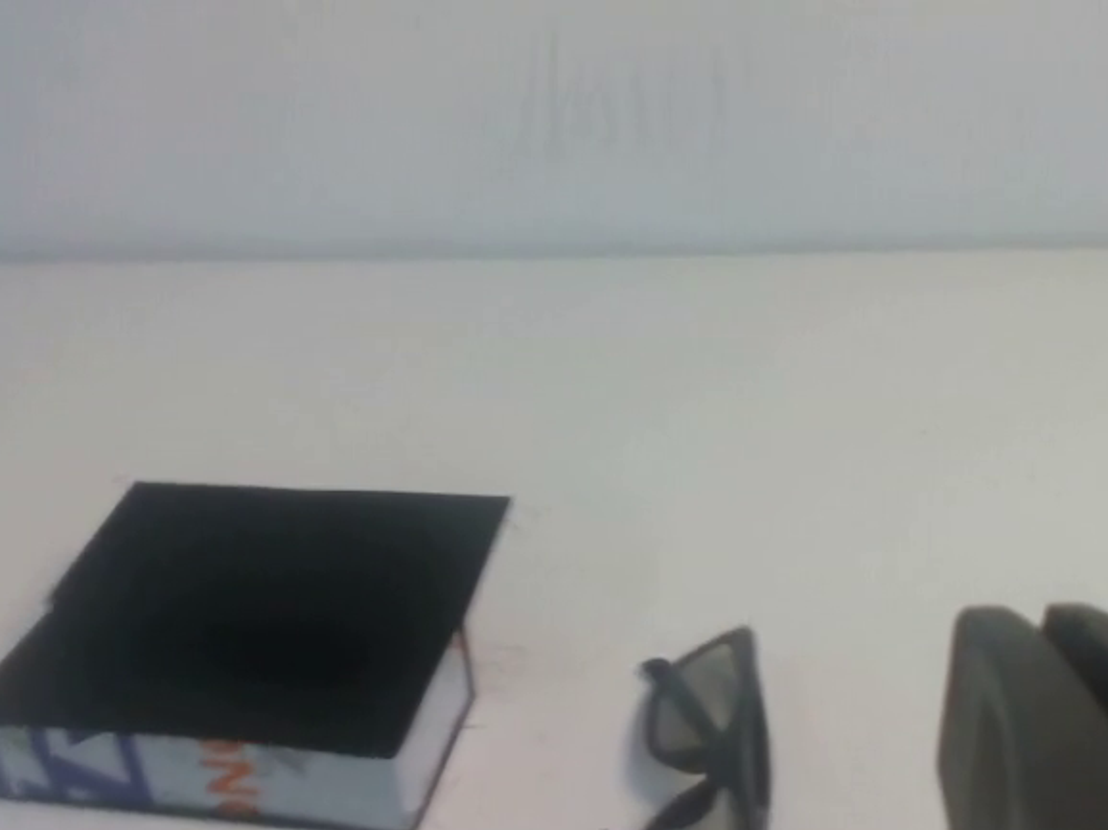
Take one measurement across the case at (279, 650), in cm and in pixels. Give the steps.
Real size ≈ 16.5 cm
Edges: (35, 626), (470, 669)
Size in pixels = √((470 - 35)² + (669 - 626)²) = 437 px
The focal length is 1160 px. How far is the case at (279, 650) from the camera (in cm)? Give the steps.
Distance = focal length · real size / size in pixels = 1160 · 16.5 / 437 = 43.8 cm
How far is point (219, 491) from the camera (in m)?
0.503
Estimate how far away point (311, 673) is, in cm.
40.1
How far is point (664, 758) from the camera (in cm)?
40.5
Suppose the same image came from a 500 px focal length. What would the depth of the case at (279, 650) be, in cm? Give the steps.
Distance = focal length · real size / size in pixels = 500 · 16.5 / 437 = 18.9 cm
